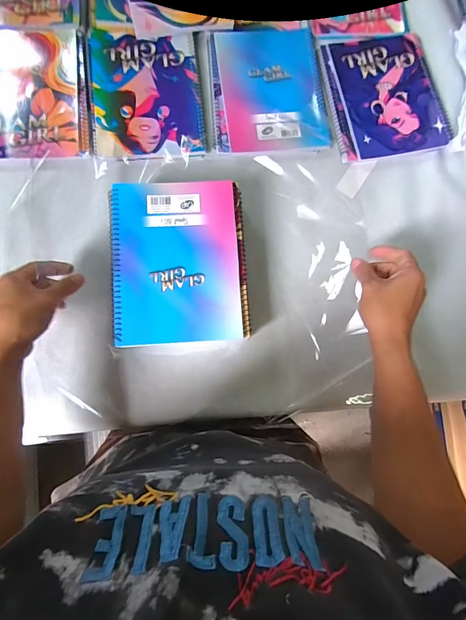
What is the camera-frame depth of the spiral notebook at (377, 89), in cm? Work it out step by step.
Edge pixels: (376, 37), (397, 155)
Real size across the line of sight ≈ 18.0 cm
Size in pixels = √((397 - 376)² + (155 - 37)²) = 120 px
Focal length ≈ 350 px
Depth = focal length × real size / size in pixels = 350 × 18.0 / 120 = 52.5 cm
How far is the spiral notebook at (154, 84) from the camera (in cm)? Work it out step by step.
Edge pixels: (130, 34), (130, 156)
Real size across the line of sight ≈ 17.5 cm
Size in pixels = 156 - 34 = 122 px
Depth = focal length × real size / size in pixels = 350 × 17.5 / 122 = 50.2 cm
